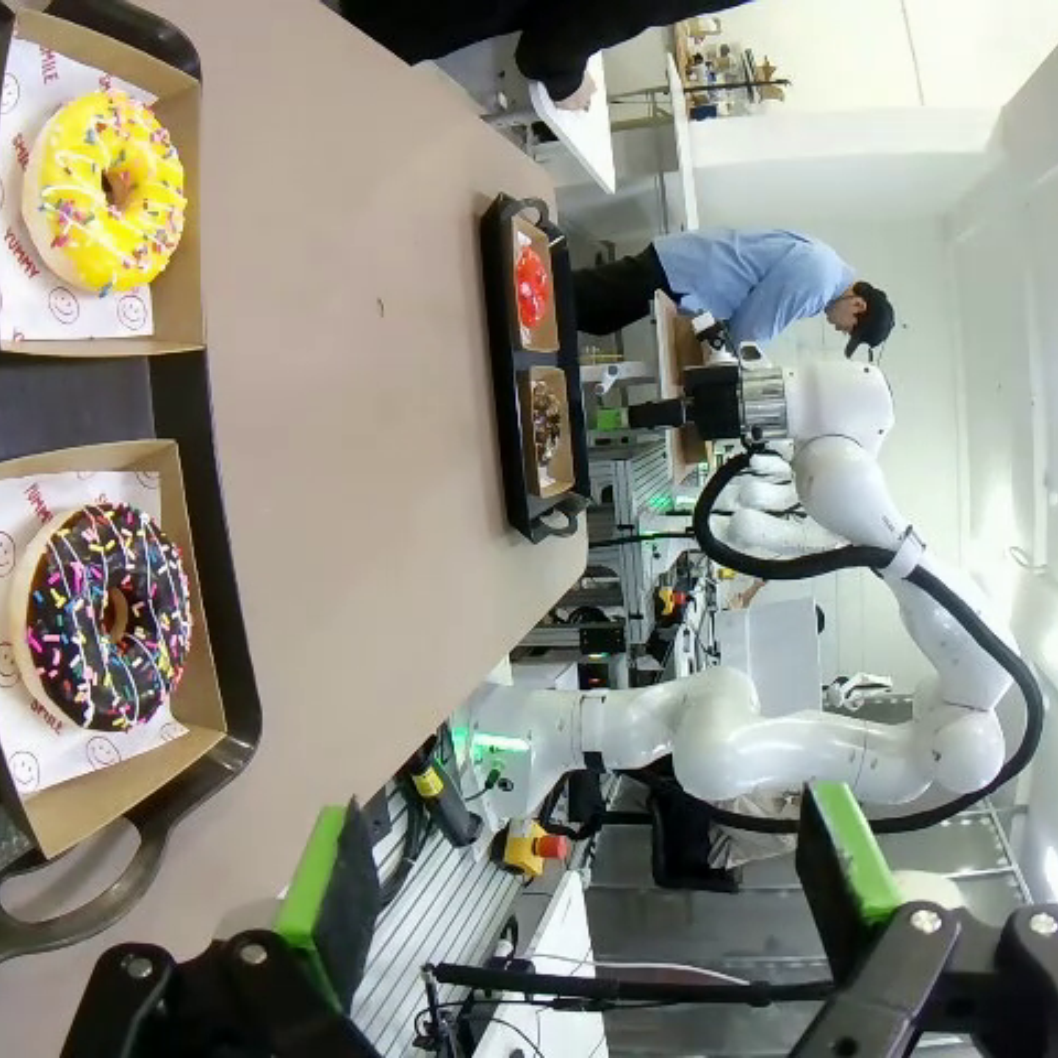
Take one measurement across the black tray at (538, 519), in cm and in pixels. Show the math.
Actual size ≈ 39.9 cm
Edge pixels: (520, 202), (550, 533)
Apparent size = √((550 - 520)² + (533 - 202)²) = 332 px
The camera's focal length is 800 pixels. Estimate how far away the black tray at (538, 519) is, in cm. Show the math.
Distance = focal length × actual size / apparent size = 800 × 39.9 / 332 = 96.1 cm
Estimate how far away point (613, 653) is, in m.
2.920
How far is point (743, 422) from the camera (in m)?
0.906
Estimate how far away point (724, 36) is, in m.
4.237
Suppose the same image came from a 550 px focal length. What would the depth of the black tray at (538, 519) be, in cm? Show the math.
Distance = focal length × actual size / apparent size = 550 × 39.9 / 332 = 66.1 cm
